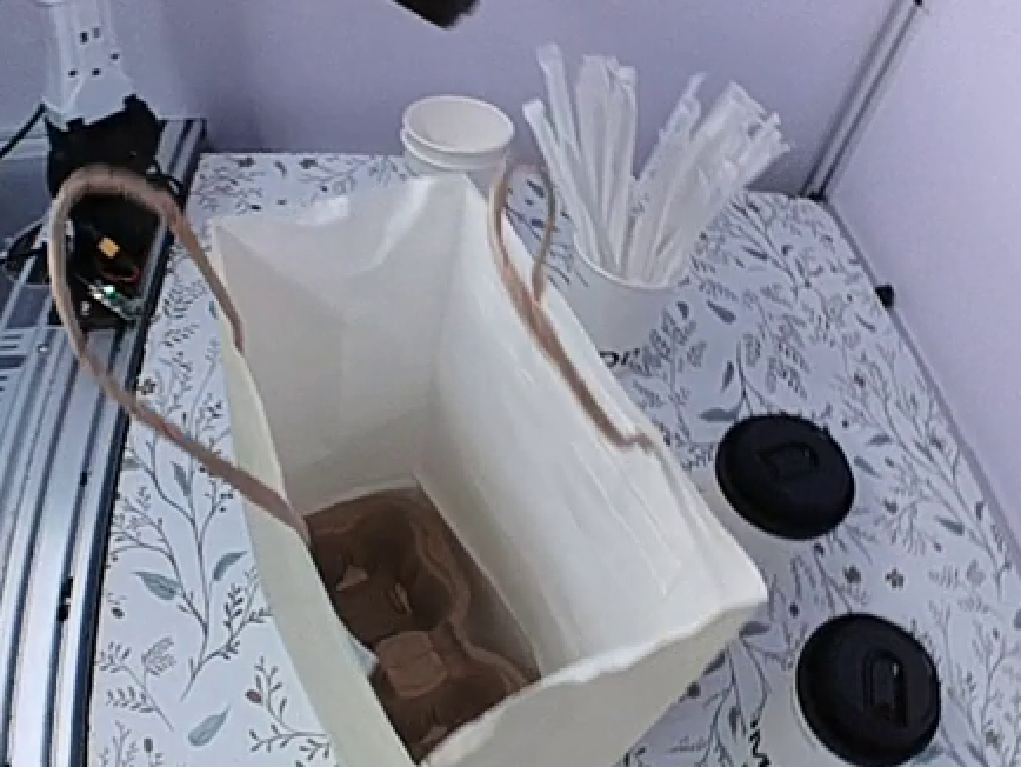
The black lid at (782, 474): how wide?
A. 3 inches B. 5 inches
A. 3 inches
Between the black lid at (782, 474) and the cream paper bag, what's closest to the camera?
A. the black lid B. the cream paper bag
B. the cream paper bag
